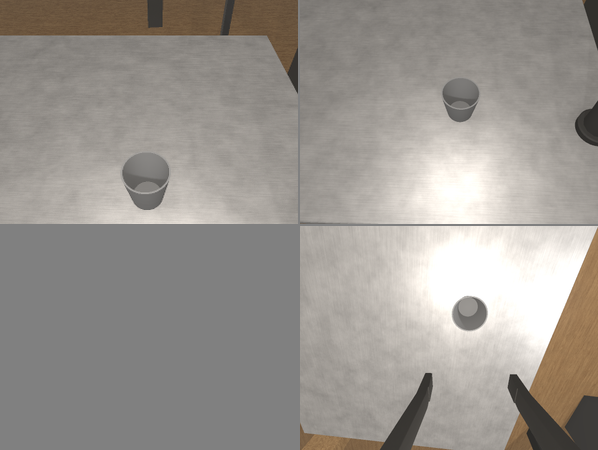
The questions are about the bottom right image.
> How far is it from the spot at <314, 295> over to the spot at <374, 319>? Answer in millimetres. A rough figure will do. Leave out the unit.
175
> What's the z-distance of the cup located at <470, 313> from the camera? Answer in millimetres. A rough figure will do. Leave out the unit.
464
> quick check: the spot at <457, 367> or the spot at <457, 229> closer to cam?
spot at <457, 229>
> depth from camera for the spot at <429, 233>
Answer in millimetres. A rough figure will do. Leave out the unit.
396
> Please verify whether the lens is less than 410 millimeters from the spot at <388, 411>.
No.
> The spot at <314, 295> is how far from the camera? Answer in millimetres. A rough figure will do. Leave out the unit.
474
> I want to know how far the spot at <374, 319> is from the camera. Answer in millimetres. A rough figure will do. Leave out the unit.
493
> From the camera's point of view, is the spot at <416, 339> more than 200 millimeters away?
Yes.
